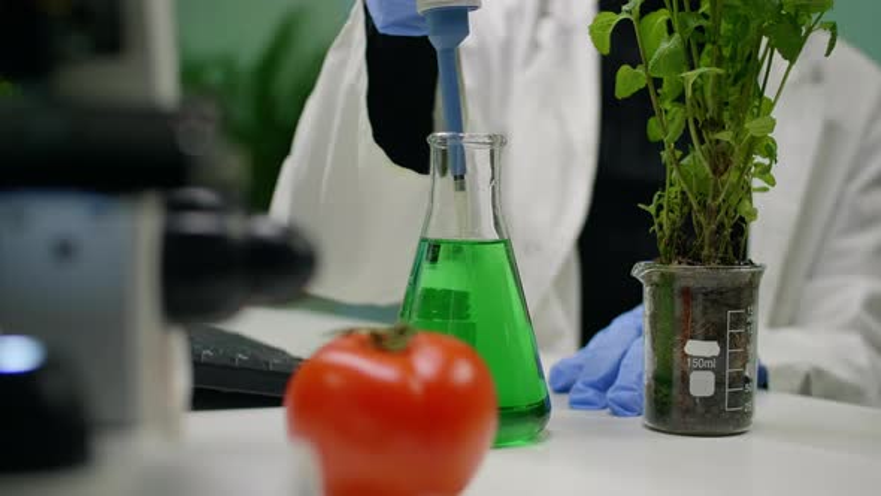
Query: For a two-finger grasp, how wide is the flask neck? I need it in inches. Answer in JSON.
Result: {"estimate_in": 1.5}
Query: distance camera the flask neck
I need it in inches. Answer in JSON.
Result: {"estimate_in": 30.9}
Query: What does the flask neck measure lengthwise? I need it in inches. Answer in JSON.
Result: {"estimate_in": 2.2}
